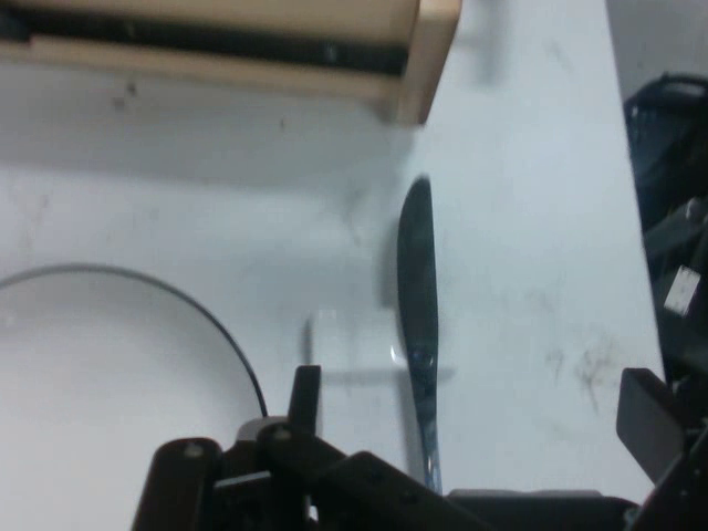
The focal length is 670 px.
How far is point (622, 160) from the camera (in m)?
0.349
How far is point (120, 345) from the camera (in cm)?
31.4
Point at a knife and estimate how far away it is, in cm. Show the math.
Pixel: (416, 282)
Edge pixels: (404, 336), (437, 334)
Apparent size = √((437 - 404)² + (336 - 334)²) = 33 px
True size ≈ 1.5 cm
Depth = focal length · true size / apparent size = 670 · 1.5 / 33 = 30.5 cm
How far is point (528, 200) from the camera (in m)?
0.341
